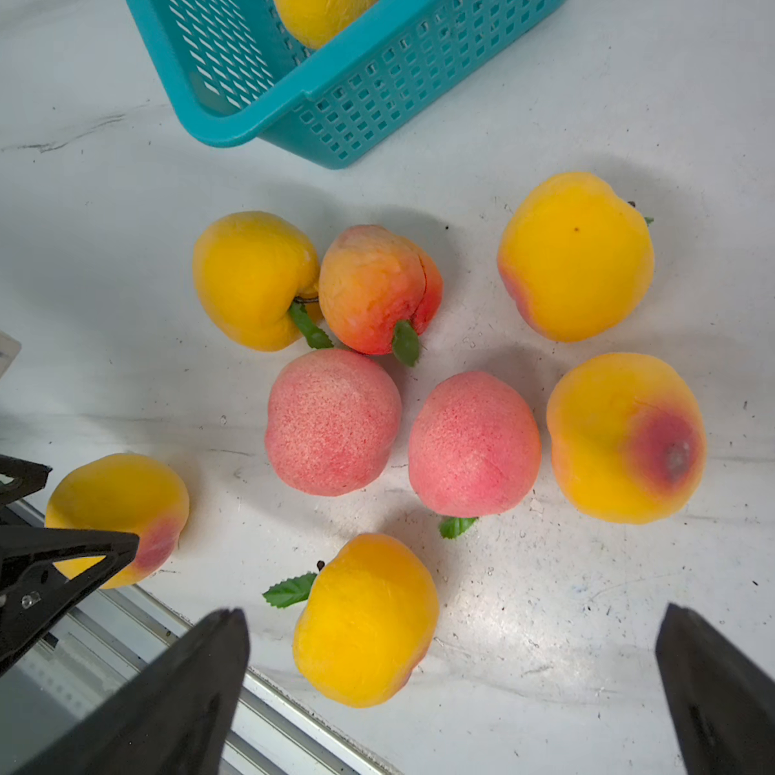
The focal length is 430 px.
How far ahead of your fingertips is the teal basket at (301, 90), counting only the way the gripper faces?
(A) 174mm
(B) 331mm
A
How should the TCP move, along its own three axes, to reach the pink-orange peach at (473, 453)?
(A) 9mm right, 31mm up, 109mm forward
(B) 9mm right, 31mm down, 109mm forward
B
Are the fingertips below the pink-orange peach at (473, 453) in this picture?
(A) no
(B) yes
B
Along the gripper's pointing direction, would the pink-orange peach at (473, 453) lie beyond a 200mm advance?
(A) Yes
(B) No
B
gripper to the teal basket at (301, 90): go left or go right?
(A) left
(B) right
A
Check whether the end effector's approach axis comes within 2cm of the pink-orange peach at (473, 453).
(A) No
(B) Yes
A
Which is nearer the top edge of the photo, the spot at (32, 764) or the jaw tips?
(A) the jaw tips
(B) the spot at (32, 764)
A
